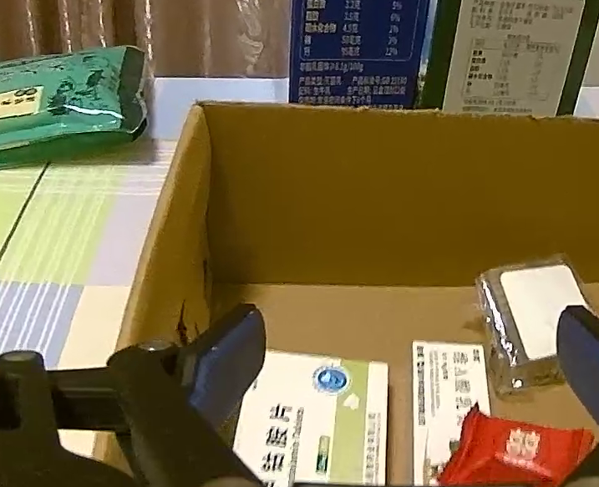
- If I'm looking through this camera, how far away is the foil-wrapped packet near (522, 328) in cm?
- Roughly 32.0cm from the viewpoint.
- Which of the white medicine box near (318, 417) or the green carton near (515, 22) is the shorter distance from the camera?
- The white medicine box is nearer.
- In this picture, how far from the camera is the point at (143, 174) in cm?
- Close to 47.6cm.
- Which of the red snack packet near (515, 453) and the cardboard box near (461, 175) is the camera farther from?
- The cardboard box is the more distant one.
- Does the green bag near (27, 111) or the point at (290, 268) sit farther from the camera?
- I'd go with the green bag near (27, 111).
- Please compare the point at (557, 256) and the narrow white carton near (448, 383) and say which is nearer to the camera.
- The narrow white carton near (448, 383), by the look of it.
